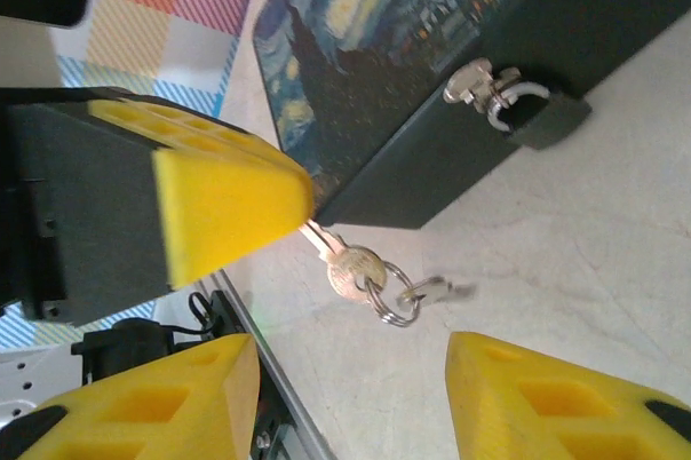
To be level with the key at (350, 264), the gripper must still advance 3.3 cm.
